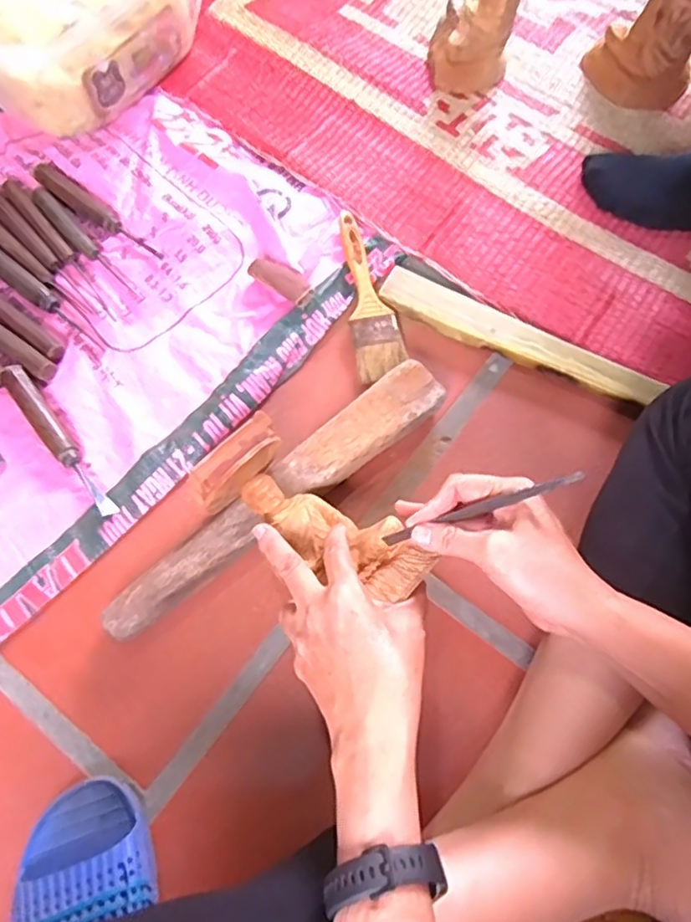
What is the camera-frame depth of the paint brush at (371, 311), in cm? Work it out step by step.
Edges: (345, 211), (376, 381)
Physical size across the line of sight ≈ 16.8 cm
Apparent size = √((376 - 345)² + (381 - 211)²) = 173 px
Focal length ≈ 610 px
Depth = focal length × physical size / apparent size = 610 × 16.8 / 173 = 59.2 cm
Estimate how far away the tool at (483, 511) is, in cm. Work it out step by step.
Edges: (385, 543), (581, 471)
Physical size across the line of sight ≈ 13.7 cm
Apparent size = √((581 - 385)² + (543 - 471)²) = 209 px
Depth = focal length × physical size / apparent size = 610 × 13.7 / 209 = 40.0 cm
